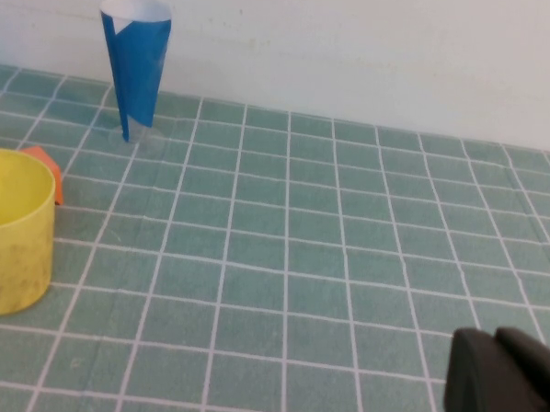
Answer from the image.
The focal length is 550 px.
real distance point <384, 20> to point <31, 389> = 18.1 in
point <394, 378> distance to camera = 15.1 in
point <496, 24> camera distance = 22.5 in
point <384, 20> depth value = 22.4 in
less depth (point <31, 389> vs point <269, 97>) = Point <31, 389>
